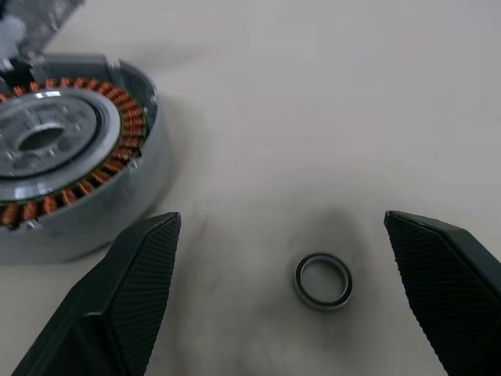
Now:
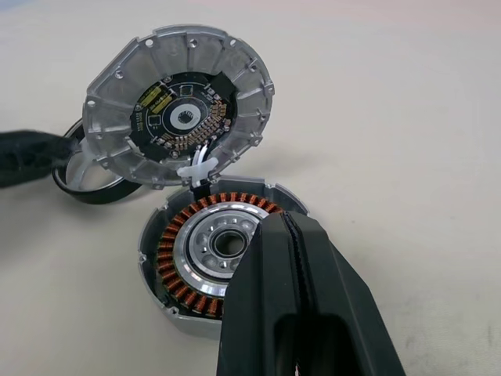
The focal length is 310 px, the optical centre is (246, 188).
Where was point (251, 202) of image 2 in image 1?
[89, 88]
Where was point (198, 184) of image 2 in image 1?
[8, 66]
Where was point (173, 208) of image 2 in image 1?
out of view
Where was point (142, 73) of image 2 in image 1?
out of view
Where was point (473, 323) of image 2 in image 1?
[377, 211]
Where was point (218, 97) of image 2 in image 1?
out of view
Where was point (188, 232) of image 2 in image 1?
out of view
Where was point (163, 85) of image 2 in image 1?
out of view
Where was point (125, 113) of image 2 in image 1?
out of view
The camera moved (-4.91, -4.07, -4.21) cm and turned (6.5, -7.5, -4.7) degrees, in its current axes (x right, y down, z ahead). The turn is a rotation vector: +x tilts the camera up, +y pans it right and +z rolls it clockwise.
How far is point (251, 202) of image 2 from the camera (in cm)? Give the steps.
Match in image 1: (89, 88)
Lens distortion: small
With the camera's turn undone = (89, 88) rotated by (-6.5, 7.5, 4.7) degrees = (147, 120)
Shift in x = 147 − 251 = -104 px
Pixels from centre = 147 − 246 = -99 px
Depth = (focal length × move right − pixels from centre × move ahead) ÷ shift = (310 × (-4.91) − (-99) × (-4.21)) ÷ (-104) = (-1522.1 − 416.79) ÷ (-104) = -1938.89 ÷ (-104) = 18.6 cm
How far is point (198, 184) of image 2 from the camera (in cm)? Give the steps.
Match in image 1: (8, 66)
Lens distortion: small
With the camera's turn undone = (8, 66) rotated by (-6.5, 7.5, 4.7) degrees = (82, 98)
Shift in x = 82 − 198 = -116 px
Pixels from centre = 82 − 246 = -164 px
Depth = (focal length × move right − pixels from centre × move ahead) ÷ shift = (310 × (-4.91) − (-164) × (-4.21)) ÷ (-116) = (-1522.1 − 690.44) ÷ (-116) = -2212.54 ÷ (-116) = 19.1 cm
